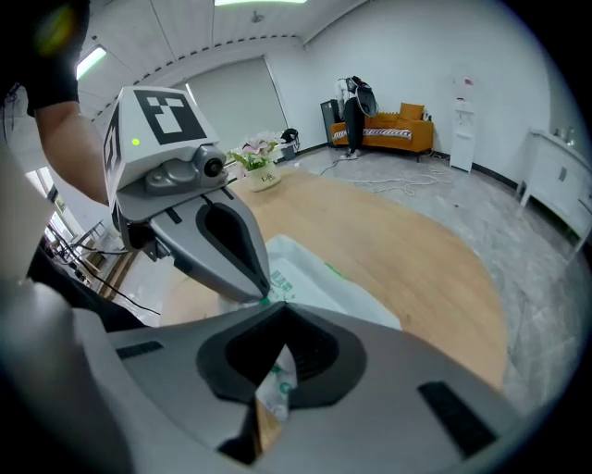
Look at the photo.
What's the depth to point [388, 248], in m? 0.171 metres.
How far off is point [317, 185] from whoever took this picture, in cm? 37.9 centimetres.
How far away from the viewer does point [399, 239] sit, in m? 0.175 metres.
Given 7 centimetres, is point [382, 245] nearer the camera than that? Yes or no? No.
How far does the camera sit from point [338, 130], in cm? 223.6 centimetres.
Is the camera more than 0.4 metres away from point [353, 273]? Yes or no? No.
